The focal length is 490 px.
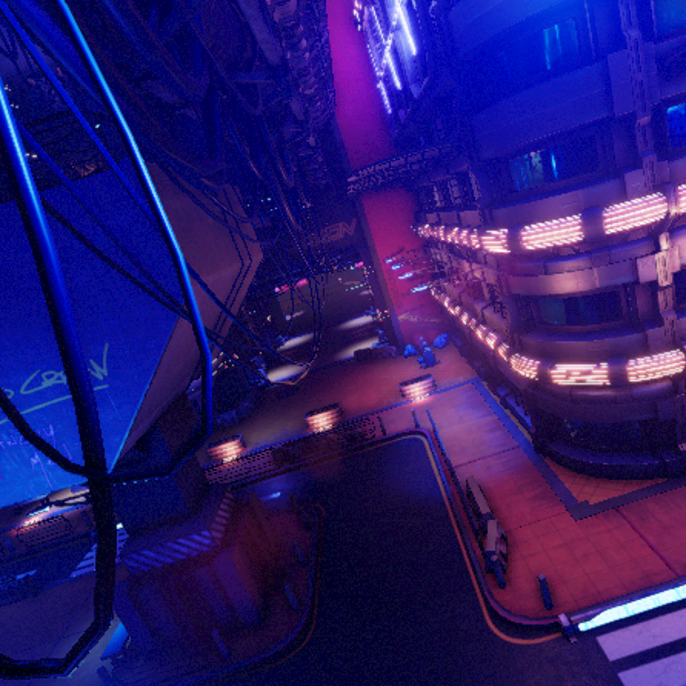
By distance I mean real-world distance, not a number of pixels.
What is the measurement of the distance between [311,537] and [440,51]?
1822 cm

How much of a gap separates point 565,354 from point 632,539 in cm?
606

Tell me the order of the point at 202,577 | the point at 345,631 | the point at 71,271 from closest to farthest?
the point at 71,271
the point at 345,631
the point at 202,577

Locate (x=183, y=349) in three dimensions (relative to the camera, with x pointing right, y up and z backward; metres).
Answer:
(-4.23, -0.22, -13.99)

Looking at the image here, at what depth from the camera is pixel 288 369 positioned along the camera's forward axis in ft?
152

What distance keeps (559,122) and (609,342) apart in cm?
675

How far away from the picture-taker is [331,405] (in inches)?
1225

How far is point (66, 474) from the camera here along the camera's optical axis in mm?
12192

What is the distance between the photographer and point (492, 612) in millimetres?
13294

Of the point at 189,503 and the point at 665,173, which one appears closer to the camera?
the point at 665,173

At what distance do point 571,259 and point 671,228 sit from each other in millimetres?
2795

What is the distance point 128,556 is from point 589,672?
1367cm

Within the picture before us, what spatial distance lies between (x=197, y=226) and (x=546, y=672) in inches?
556

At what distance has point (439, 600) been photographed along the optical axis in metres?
14.5

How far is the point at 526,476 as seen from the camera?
18403 millimetres

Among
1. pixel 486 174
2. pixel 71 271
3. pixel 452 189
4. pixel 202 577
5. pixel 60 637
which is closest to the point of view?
pixel 71 271

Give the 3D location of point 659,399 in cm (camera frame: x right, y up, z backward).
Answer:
(1027, -182, -1480)

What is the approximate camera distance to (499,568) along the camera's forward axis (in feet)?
44.4

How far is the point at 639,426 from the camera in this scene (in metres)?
16.0

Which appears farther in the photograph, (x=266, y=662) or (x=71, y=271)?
(x=266, y=662)

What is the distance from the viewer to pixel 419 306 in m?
38.3

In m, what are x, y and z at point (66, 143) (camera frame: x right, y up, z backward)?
(-20.32, 14.81, -40.27)

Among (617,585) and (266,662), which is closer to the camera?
(617,585)
